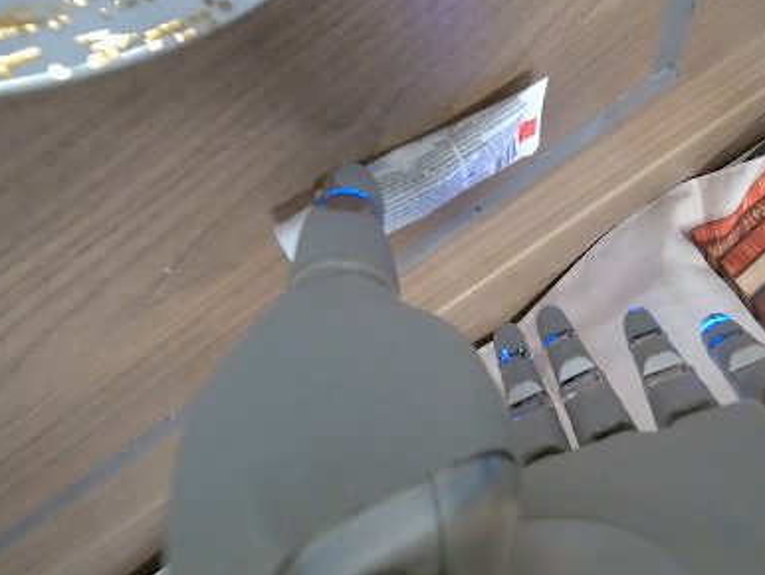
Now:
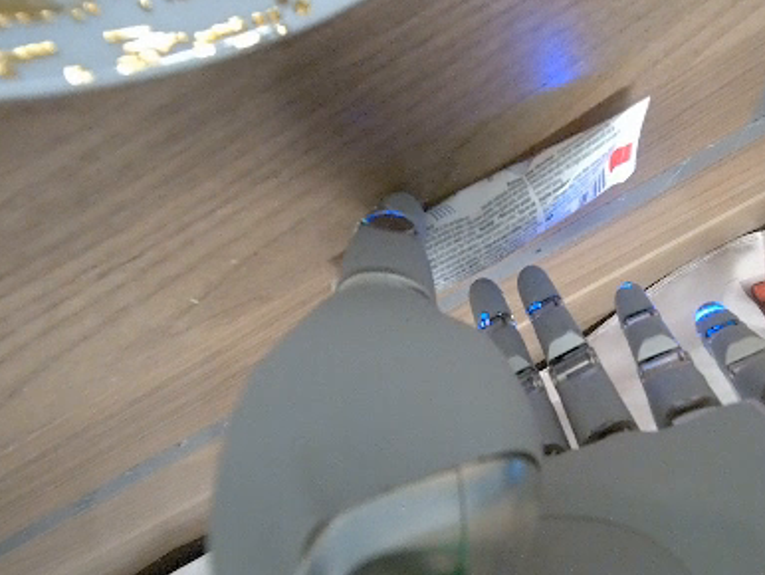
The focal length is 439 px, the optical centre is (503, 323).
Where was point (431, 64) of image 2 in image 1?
[344, 43]
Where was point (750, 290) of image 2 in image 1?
[688, 234]
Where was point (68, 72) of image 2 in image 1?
[52, 69]
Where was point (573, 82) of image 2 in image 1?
[475, 49]
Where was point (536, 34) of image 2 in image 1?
[432, 10]
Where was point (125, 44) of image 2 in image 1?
[93, 45]
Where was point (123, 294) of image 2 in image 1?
[105, 266]
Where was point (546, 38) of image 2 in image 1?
[441, 13]
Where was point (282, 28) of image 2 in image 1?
[212, 24]
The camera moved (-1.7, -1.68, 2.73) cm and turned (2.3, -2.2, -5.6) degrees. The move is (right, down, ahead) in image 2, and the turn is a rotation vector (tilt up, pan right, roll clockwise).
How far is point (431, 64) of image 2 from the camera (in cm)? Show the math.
Match in image 1: (344, 43)
Lens distortion: small, but non-square pixels can throw off triangulation
Depth ≈ 10.9 cm
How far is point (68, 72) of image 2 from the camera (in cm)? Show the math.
Match in image 1: (52, 69)
Lens distortion: small, but non-square pixels can throw off triangulation
Depth ≈ 6.5 cm
